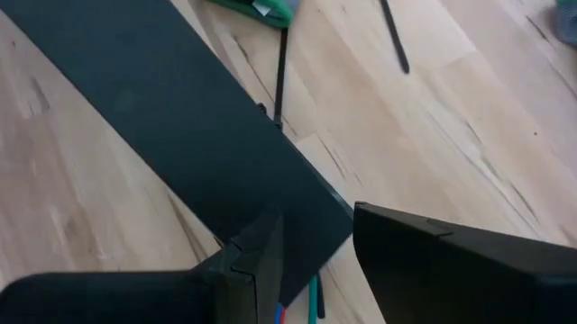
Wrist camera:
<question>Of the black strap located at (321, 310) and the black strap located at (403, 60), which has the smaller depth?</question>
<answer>black strap located at (321, 310)</answer>
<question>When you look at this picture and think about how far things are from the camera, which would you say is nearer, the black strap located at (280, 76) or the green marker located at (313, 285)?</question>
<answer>green marker</answer>
